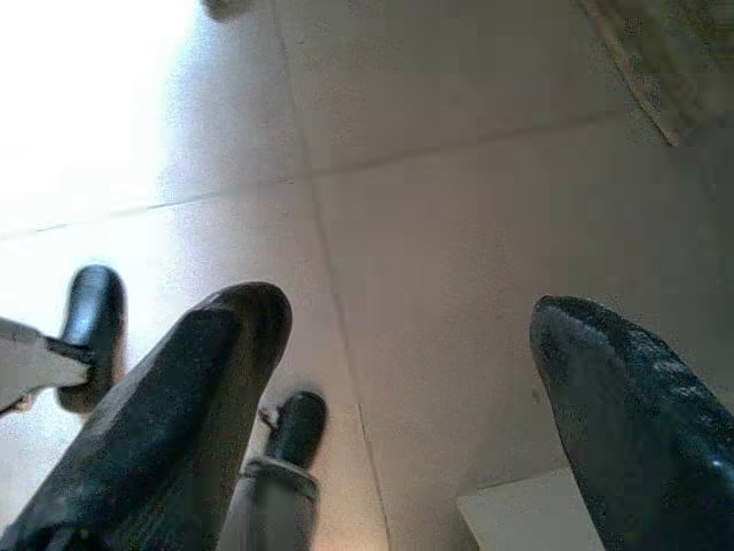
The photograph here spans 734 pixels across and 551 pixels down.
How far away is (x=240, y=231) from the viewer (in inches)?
25.01

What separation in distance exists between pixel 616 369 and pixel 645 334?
1.0 cm

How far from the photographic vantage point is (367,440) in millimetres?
635

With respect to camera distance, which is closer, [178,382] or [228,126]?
[178,382]

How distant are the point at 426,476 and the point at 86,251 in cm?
55.2

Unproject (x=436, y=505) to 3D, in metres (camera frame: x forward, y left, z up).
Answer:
(0.632, -0.095, -0.321)

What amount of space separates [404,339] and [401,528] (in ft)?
0.846

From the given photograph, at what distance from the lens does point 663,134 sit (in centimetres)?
78.3

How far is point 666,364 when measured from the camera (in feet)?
0.222

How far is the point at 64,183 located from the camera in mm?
631

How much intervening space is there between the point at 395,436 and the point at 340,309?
0.621ft

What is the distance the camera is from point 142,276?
0.631 m

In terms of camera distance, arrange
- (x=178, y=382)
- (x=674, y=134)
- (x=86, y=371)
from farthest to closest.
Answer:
(x=674, y=134) > (x=86, y=371) > (x=178, y=382)

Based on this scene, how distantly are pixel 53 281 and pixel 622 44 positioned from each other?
94.4cm

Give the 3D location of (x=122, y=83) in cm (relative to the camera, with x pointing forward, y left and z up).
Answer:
(63.9, 33.8, 25.8)

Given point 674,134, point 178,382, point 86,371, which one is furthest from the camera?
point 674,134

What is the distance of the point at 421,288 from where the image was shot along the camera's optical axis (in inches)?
25.58

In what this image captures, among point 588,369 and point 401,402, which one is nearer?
point 588,369

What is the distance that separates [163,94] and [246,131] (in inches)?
4.86

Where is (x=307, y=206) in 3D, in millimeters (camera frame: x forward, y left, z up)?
(646, 82, 89)

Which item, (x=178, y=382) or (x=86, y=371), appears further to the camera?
(x=86, y=371)

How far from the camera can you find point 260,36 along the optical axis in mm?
647

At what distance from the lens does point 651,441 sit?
62mm
